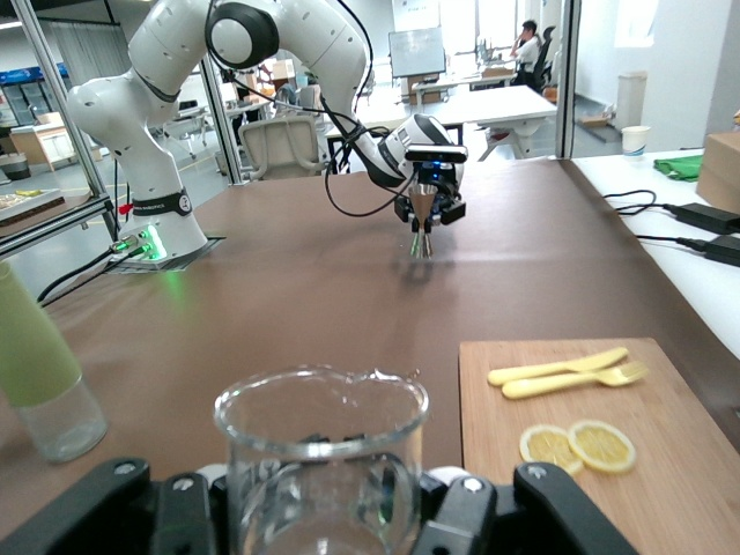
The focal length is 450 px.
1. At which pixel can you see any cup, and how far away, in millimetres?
(320, 458), 108 mm
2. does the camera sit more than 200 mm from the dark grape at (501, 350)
I don't see a dark grape.
